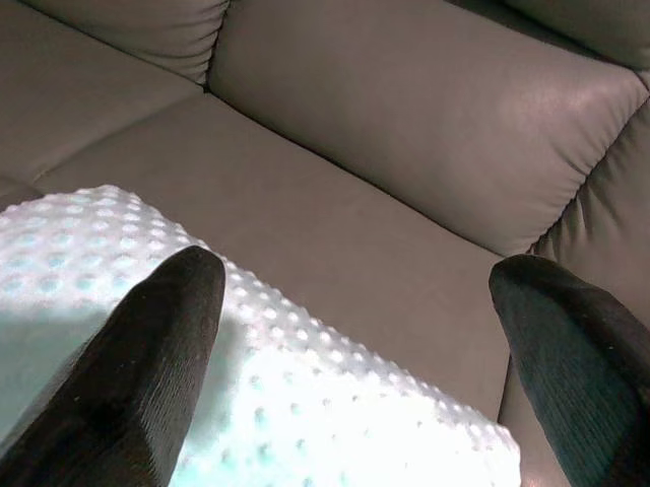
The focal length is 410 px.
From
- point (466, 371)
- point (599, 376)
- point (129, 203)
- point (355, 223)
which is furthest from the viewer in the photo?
point (355, 223)

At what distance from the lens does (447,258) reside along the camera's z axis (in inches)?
22.13

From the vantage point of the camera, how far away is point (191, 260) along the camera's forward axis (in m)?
0.09

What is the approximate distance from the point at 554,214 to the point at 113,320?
2.010ft

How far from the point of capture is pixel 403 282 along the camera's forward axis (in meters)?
0.51

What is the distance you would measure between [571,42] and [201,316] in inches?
23.83

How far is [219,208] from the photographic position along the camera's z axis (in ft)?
1.68

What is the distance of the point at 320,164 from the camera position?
24.04 inches

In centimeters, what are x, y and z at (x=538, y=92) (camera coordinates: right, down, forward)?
(26.7, -18.4, 53.0)

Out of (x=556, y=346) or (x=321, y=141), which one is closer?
(x=556, y=346)

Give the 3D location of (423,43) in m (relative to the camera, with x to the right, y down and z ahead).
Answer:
(0.124, -0.255, 0.546)

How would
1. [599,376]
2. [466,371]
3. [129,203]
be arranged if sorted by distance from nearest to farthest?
[599,376]
[129,203]
[466,371]

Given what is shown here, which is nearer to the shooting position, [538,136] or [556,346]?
[556,346]

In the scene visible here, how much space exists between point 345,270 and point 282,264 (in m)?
0.08

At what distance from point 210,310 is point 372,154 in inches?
20.55

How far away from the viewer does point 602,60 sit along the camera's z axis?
0.52 meters

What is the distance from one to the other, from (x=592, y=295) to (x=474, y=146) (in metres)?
0.52

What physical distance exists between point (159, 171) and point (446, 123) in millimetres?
377

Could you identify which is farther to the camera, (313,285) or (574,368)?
(313,285)

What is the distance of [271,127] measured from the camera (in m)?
0.64

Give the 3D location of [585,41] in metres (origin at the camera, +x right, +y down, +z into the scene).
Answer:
(0.313, -0.239, 0.510)

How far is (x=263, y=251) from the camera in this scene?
19.14 inches

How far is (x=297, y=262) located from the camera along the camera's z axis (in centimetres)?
48.9
